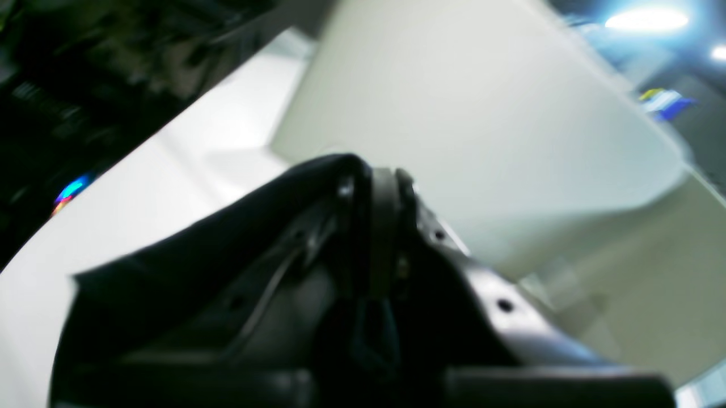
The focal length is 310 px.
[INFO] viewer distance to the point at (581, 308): 80.4 centimetres
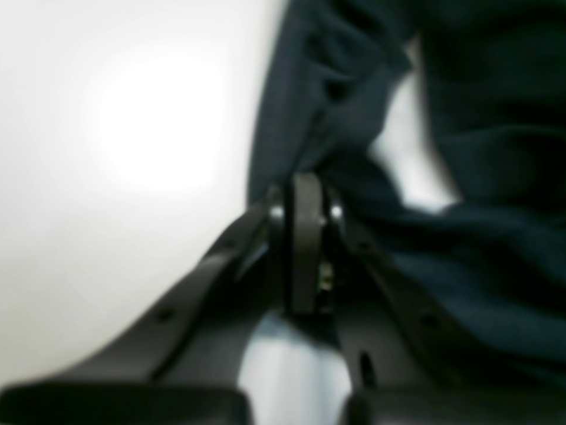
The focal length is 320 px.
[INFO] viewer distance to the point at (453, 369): 5.0 centimetres
